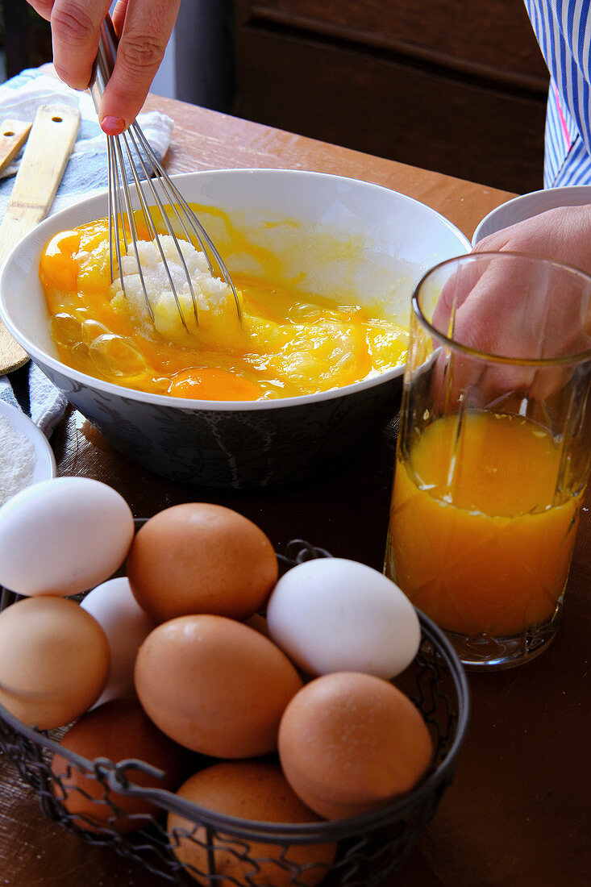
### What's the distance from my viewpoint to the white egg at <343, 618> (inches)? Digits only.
17.6

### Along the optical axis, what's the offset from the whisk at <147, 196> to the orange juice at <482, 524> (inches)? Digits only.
-9.7

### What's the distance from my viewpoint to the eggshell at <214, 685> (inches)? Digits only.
16.8

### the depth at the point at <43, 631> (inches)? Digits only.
17.4

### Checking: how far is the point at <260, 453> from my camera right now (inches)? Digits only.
22.7

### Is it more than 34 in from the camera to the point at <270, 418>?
no

